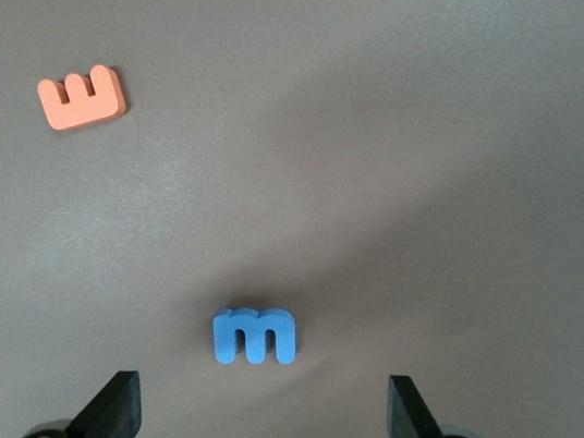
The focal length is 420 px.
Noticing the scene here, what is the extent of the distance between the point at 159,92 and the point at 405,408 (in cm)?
15.4

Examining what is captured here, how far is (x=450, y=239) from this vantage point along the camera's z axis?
188 mm

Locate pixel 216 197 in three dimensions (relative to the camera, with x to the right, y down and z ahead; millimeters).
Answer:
(-33, -9, 187)

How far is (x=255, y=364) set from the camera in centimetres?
19.9

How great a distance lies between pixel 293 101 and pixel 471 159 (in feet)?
0.263

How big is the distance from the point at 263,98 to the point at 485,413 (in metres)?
0.182

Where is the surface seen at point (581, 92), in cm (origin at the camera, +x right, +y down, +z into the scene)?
(12.1, -5.3, 17.8)

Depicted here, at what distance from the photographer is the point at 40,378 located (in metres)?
0.202

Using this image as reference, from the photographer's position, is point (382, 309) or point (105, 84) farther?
point (382, 309)

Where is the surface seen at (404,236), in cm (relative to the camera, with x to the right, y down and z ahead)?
(5.0, 0.8, 18.8)

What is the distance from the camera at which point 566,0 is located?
0.173 m

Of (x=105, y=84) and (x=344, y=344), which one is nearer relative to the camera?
(x=105, y=84)

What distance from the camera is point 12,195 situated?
0.189m

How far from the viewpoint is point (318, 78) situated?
179 millimetres

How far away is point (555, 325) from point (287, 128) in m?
0.153

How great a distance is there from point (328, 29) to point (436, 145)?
66mm

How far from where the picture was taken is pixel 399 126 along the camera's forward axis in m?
0.181

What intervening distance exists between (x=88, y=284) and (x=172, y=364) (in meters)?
0.054

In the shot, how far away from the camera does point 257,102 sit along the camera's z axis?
0.181 meters

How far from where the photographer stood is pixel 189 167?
18.5 centimetres
